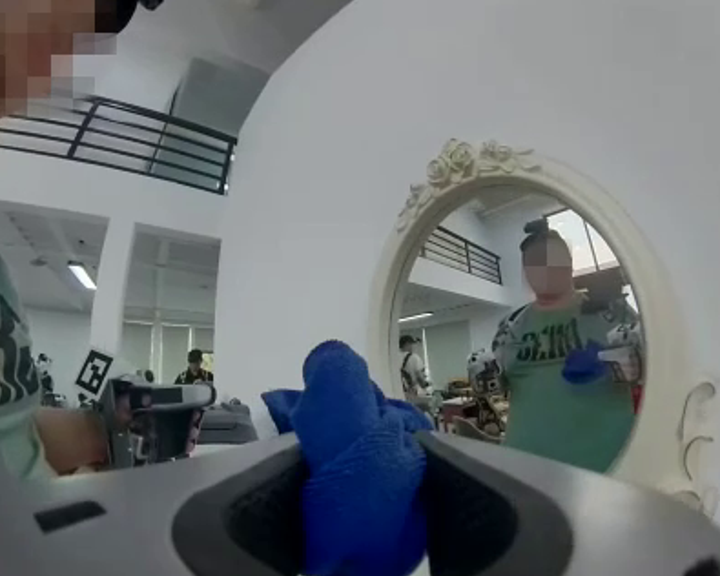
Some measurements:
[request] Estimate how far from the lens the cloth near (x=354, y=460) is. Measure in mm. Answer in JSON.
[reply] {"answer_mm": 77}
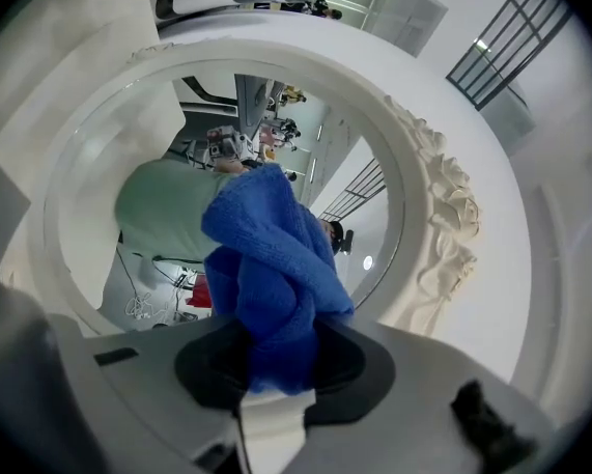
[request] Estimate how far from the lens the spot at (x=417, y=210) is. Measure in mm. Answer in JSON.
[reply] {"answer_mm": 134}
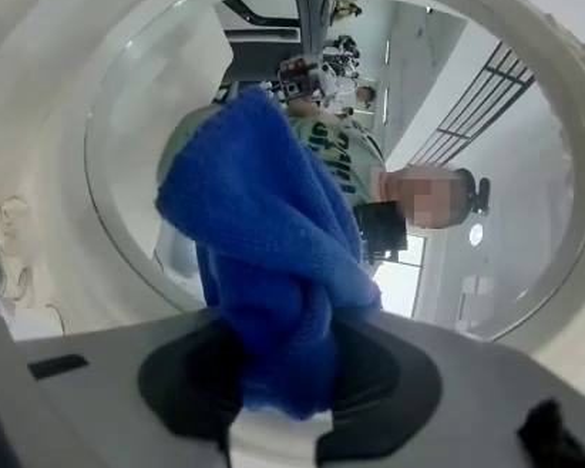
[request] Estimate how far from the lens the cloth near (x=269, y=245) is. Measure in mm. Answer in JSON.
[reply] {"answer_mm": 73}
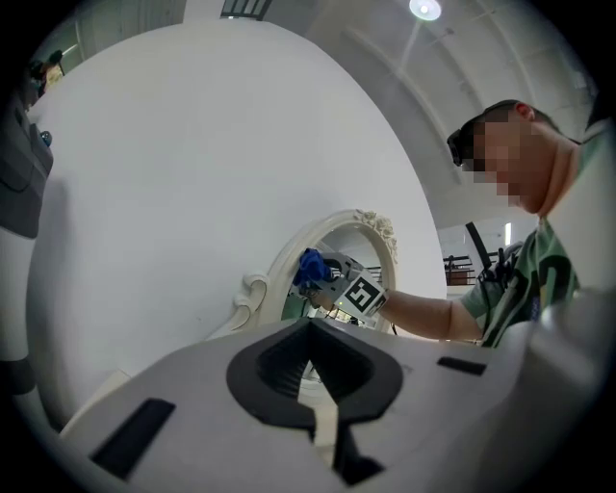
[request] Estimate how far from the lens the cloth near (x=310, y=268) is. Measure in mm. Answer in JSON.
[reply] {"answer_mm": 335}
